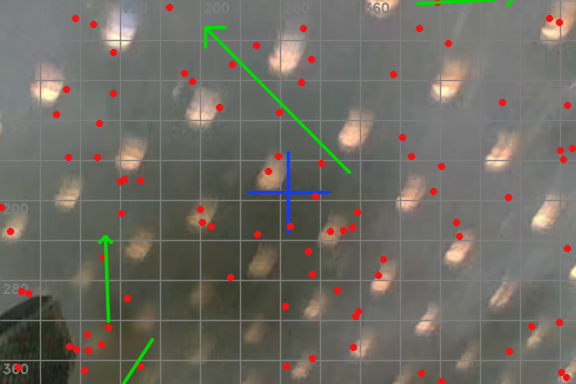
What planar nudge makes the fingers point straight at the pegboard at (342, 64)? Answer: 0.1 centimeters to the right, then 4.2 centimeters up.
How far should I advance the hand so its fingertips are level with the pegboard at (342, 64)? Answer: 1.5 centimeters.
